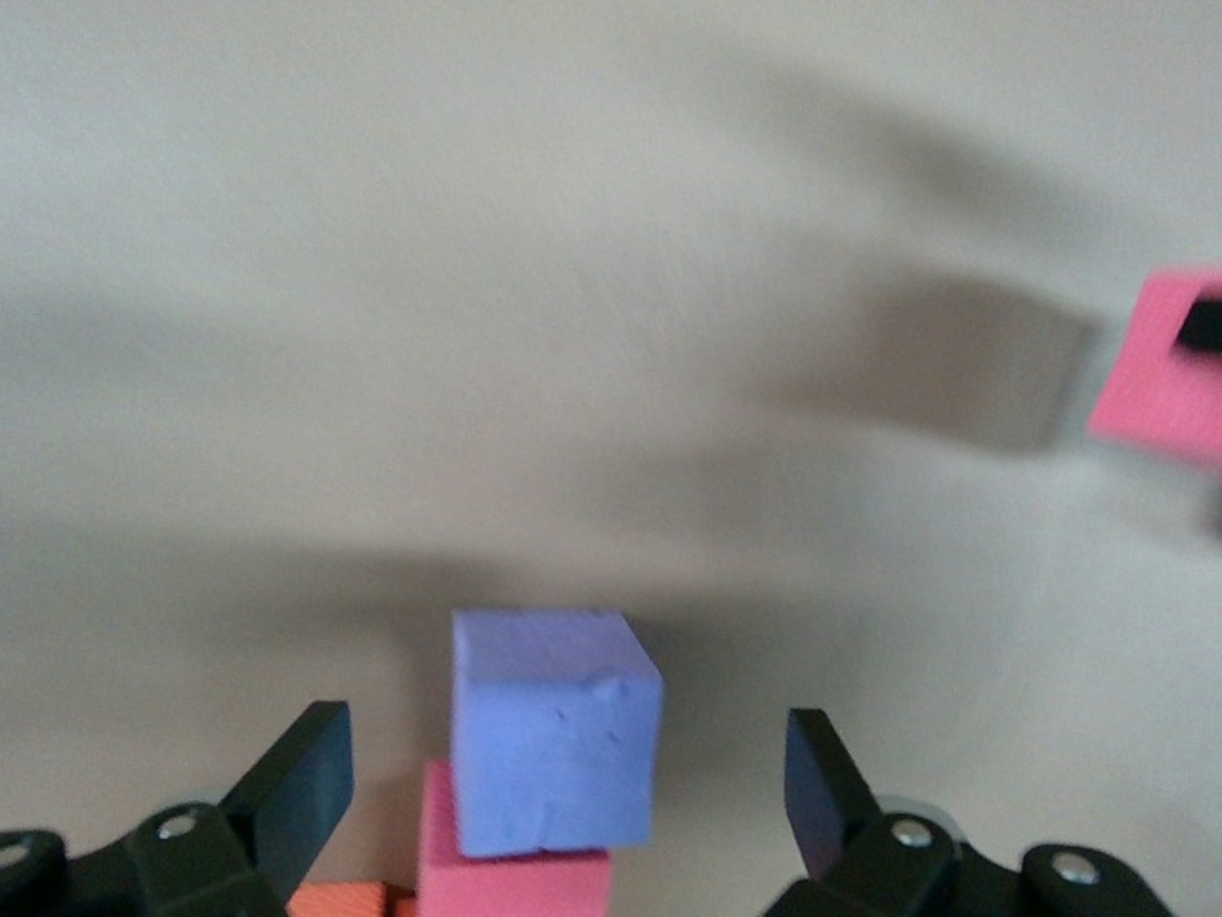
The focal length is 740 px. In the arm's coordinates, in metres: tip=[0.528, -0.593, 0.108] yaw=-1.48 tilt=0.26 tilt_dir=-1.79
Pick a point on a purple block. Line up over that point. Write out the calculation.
Purple block: at (556, 726)
Spot straight below the gripper: (515, 587)
Offset right in the picture ≈ 0.003 m
Offset up in the picture ≈ -0.018 m
Picture right, in the arm's axes = (cos(yaw), sin(yaw)) = (cos(-1.48), sin(-1.48)) = (0.091, -0.996)
Picture up, in the arm's axes = (-sin(yaw), cos(yaw)) = (0.996, 0.091)
Move = offset right * picture right + offset up * picture up = 0.003 * (0.091, -0.996) + (-0.018) * (0.996, 0.091) = (-0.018, -0.005) m
Target = tip + move = (0.528, -0.593) + (-0.018, -0.005) = (0.510, -0.598) m
Distance to move = sqrt((-0.018)^2 + (-0.005)^2) = 0.019 m
Already lined up (within 0.02 m)? 0.019 < 0.02, so yes
